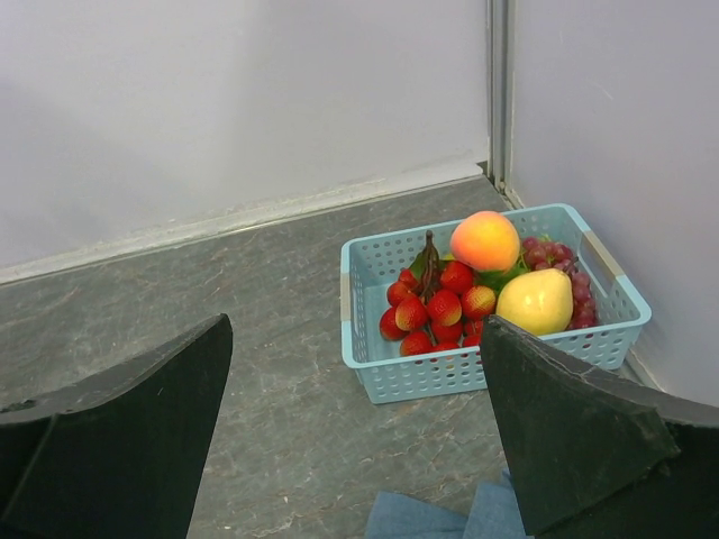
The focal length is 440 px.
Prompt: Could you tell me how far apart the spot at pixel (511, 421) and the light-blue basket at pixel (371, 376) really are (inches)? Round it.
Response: About 13 in

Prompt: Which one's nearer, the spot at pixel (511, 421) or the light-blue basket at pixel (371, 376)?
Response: The spot at pixel (511, 421)

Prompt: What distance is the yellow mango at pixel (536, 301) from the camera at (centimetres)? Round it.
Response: About 45 cm

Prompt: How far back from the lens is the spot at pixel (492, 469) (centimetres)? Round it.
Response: About 41 cm

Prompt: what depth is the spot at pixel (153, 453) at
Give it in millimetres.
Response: About 93 mm

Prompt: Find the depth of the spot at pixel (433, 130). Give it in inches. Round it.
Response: About 31 in

